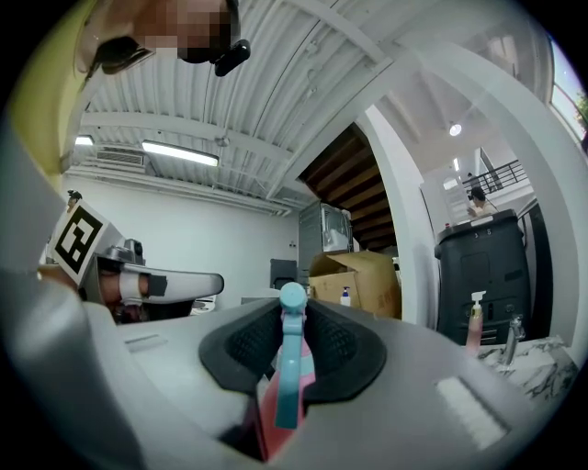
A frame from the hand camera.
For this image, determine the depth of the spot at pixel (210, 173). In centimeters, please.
Estimated at 237.8 cm.

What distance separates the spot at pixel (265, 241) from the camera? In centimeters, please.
About 315.6 cm from the camera.

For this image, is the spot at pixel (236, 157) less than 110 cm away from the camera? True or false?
false

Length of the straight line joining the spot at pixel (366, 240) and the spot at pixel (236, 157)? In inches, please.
Around 113.7 in.

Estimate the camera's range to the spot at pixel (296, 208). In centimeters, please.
The spot at pixel (296, 208) sits about 319.3 cm away.

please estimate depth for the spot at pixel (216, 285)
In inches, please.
It's roughly 5.4 in from the lens.

